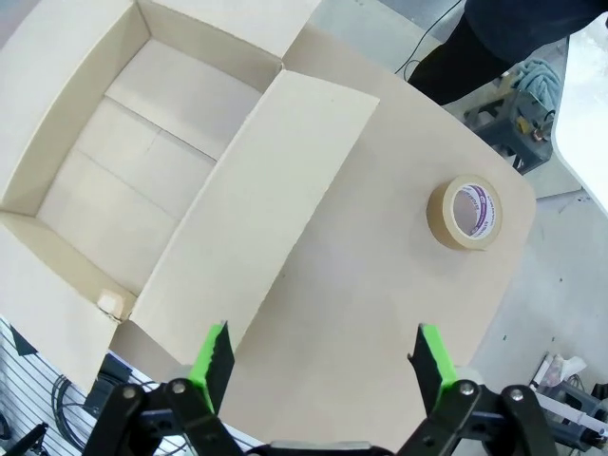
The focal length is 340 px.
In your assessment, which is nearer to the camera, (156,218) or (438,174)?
(156,218)

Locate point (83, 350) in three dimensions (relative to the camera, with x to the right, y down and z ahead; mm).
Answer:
(-262, 136, 327)

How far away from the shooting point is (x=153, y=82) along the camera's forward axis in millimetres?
448

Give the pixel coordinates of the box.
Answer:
[267, 190]

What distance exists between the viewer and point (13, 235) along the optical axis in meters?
0.31

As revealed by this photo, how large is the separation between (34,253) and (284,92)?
361mm

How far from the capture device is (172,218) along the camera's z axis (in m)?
0.44

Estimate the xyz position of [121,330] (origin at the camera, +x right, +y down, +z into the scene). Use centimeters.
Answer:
(-26.3, 13.6, 42.8)

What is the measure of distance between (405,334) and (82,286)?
44.7cm

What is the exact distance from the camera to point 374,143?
1.601 feet

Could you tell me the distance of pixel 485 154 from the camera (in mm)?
512

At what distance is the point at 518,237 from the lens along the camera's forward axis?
511mm

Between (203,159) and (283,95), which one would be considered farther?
(203,159)

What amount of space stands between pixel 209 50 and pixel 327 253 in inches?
13.18

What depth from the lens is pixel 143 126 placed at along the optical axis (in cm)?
44.4

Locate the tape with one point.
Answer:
[465, 214]

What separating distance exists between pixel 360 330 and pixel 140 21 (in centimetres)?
56.7

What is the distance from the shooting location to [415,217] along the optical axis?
0.49 m

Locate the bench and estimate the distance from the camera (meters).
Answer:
[380, 286], 0.476 meters

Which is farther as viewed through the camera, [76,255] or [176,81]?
[176,81]
